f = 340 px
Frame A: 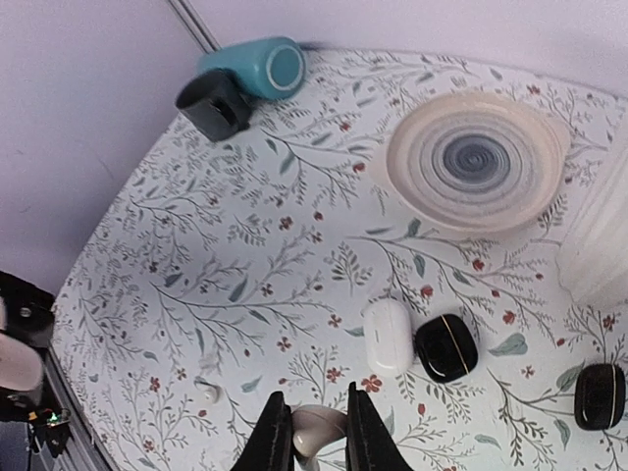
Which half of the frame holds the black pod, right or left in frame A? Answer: Right.
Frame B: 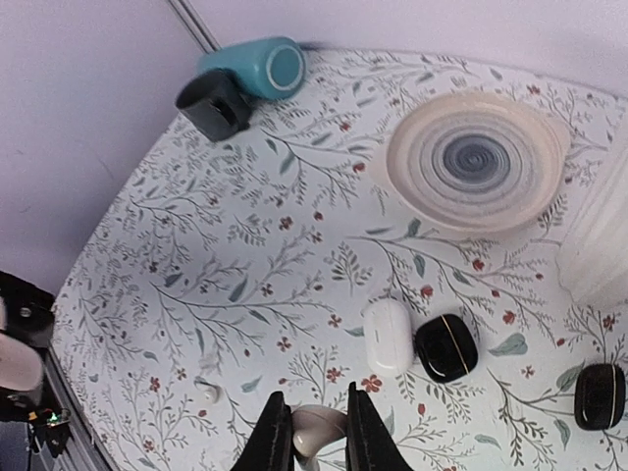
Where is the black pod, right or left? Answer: Right.
